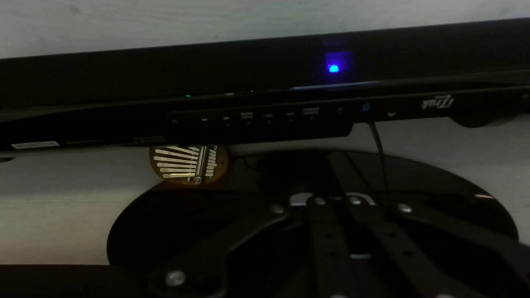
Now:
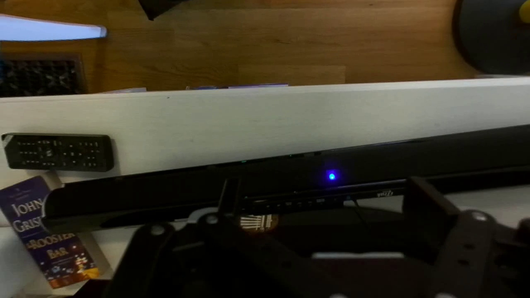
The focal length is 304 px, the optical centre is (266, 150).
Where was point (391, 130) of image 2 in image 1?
[431, 16]
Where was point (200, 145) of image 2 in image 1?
[92, 23]
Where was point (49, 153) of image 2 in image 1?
out of view
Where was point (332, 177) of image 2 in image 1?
[334, 69]
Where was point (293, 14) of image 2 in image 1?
out of view
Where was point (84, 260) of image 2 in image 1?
out of view
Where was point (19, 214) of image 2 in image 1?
out of view
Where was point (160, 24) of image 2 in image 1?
out of view
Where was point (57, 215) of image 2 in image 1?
out of view
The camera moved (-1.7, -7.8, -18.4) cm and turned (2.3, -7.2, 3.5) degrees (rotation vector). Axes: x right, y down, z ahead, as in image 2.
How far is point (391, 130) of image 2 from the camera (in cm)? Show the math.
Match in image 1: (431, 16)
Lens distortion: small
Corrected for the turn = (431, 16) rotated by (-2.3, 7.2, -3.5) degrees = (472, 9)
Parallax in y = 9 - 130 = -121 px
Pixels from centre = 9 - 150 = -141 px
Depth = (focal length * move down - pixels from centre * move ahead) / parallax = (304 * (-7.8) - (-141) * (-18.4)) / (-121) = (-2371.2 - 2594.4) / (-121) = -4965.6 / (-121) = 41.0 cm
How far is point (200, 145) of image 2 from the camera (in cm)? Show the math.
Match in image 1: (92, 23)
Lens distortion: small
Corrected for the turn = (92, 23) rotated by (-2.3, 7.2, -3.5) degrees = (135, 53)
Parallax in y = 53 - 145 = -92 px
Pixels from centre = 53 - 150 = -97 px
Depth = (focal length * move down - pixels from centre * move ahead) / parallax = (304 * (-7.8) - (-97) * (-18.4)) / (-92) = (-2371.2 - 1784.8) / (-92) = -4156 / (-92) = 45.2 cm
